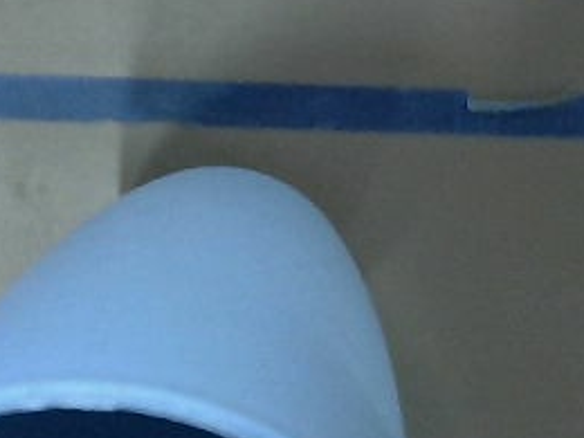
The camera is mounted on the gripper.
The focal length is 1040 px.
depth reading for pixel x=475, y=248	229 mm
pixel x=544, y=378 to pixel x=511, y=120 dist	63 mm
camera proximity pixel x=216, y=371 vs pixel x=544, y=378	Pixel x=216, y=371
